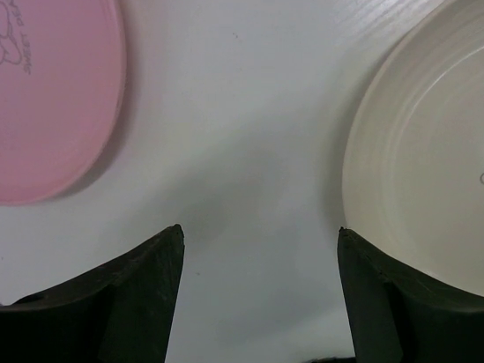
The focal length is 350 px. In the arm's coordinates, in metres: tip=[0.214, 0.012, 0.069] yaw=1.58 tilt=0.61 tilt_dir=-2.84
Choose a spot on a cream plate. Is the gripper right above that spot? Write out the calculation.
Cream plate: at (450, 166)
Spot straight below the gripper: (288, 193)
Error right in the picture ≈ 0.090 m
Error up in the picture ≈ 0.019 m
Picture right, in the arm's axes = (cos(yaw), sin(yaw)) = (cos(1.58), sin(1.58)) = (-0.009, 1.000)
Picture up, in the arm's axes = (-sin(yaw), cos(yaw)) = (-1.000, -0.009)
Move = error right * picture right + error up * picture up = 0.090 * (-0.009, 1.000) + 0.019 * (-1.000, -0.009) = (-0.020, 0.090) m
Target = tip + move = (0.214, 0.012) + (-0.020, 0.090) = (0.194, 0.102) m
Length of the move = sqrt((-0.020)^2 + 0.090^2) = 0.092 m
Lined up (within 0.02 m)? 0.092 >= 0.02, so no
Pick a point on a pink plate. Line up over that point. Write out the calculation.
Pink plate: at (58, 33)
Spot straight below the gripper: (288, 193)
Error right in the picture ≈ -0.131 m
Error up in the picture ≈ 0.093 m
Picture right, in the arm's axes = (cos(yaw), sin(yaw)) = (cos(1.58), sin(1.58)) = (-0.009, 1.000)
Picture up, in the arm's axes = (-sin(yaw), cos(yaw)) = (-1.000, -0.009)
Move = error right * picture right + error up * picture up = -0.131 * (-0.009, 1.000) + 0.093 * (-1.000, -0.009) = (-0.092, -0.132) m
Target = tip + move = (0.214, 0.012) + (-0.092, -0.132) = (0.122, -0.120) m
Length of the move = sqrt((-0.092)^2 + (-0.132)^2) = 0.161 m
Lined up before the move (within 0.02 m)? 0.161 >= 0.02, so no
